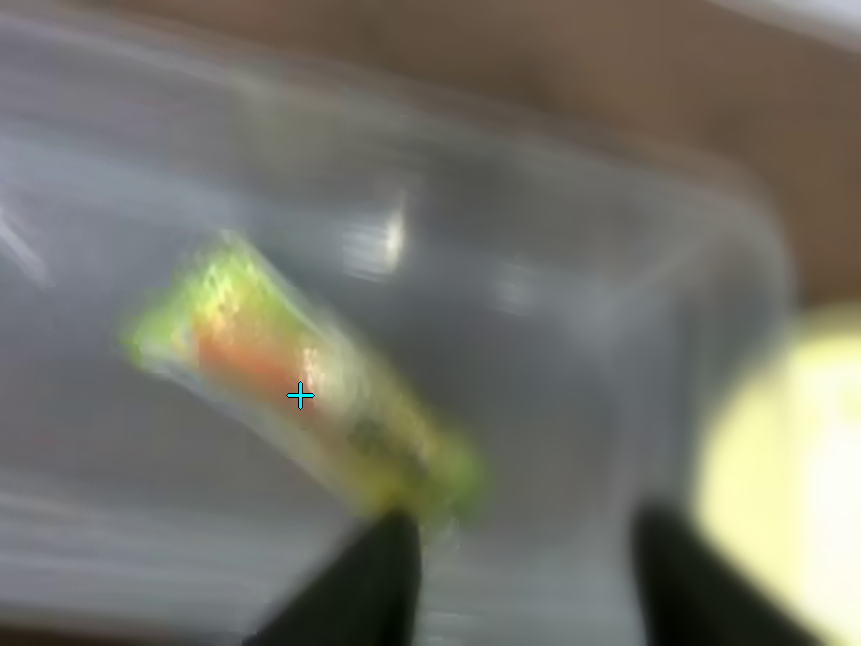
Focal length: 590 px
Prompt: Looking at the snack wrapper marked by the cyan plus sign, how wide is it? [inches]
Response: 2.0 inches

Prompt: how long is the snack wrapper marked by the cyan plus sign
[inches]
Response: 5.6 inches

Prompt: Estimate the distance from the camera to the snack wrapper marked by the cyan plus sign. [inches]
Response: 8.3 inches

